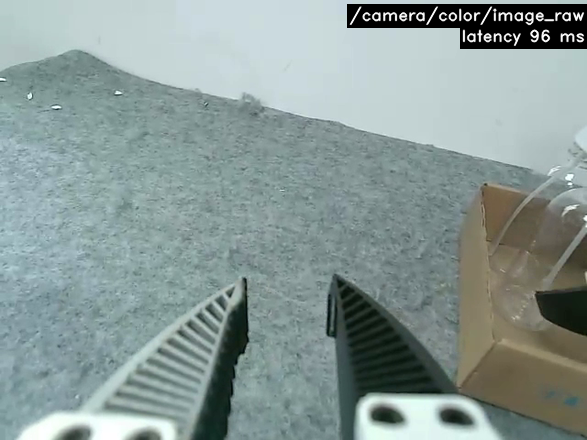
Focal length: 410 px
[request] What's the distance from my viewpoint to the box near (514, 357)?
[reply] ~0.205 m
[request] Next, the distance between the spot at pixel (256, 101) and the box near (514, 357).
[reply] ~0.371 m
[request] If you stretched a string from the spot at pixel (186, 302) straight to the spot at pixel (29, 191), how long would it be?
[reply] ~0.168 m
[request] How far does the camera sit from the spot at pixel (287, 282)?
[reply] ~0.278 m
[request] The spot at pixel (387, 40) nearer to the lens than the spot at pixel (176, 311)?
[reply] no
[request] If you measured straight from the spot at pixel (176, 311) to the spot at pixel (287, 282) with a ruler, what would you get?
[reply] ~0.073 m
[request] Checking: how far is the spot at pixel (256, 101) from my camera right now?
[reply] ~0.474 m
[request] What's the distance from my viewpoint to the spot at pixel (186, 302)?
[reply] ~0.262 m
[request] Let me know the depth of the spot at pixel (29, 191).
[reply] ~0.323 m
